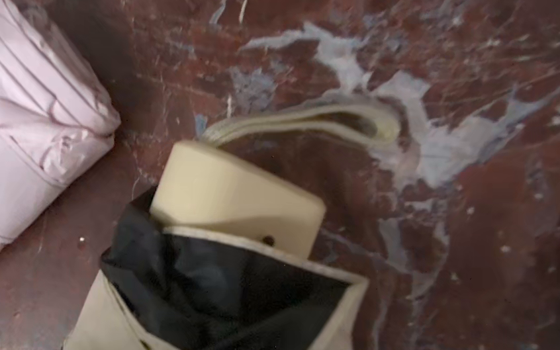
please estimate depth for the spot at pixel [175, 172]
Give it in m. about 0.122 m
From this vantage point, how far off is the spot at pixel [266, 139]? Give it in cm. about 16.9 cm
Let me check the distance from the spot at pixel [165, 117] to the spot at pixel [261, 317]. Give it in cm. about 8.9 cm
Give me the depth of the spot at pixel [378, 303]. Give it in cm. about 16.2 cm
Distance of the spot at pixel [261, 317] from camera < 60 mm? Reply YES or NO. NO
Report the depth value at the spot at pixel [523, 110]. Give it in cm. about 17.4 cm
